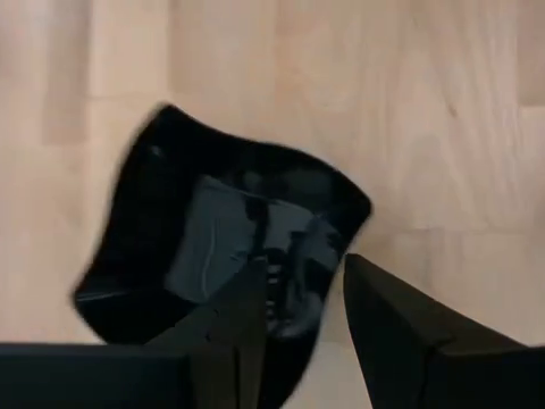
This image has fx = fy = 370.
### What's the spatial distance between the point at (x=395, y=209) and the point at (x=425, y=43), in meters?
0.067 meters.

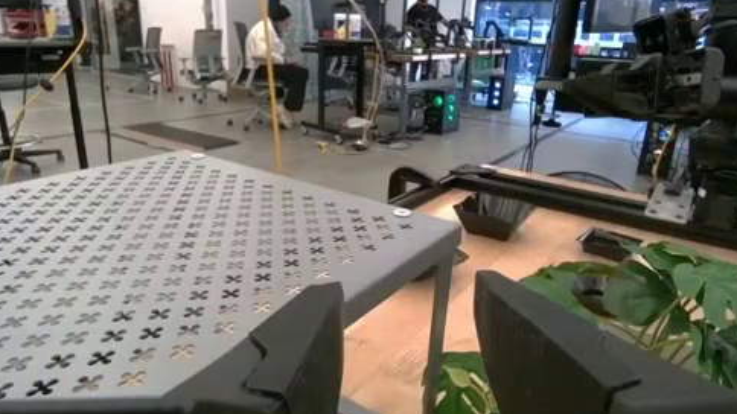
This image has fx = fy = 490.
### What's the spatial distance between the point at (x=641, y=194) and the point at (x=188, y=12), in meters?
6.109 meters.

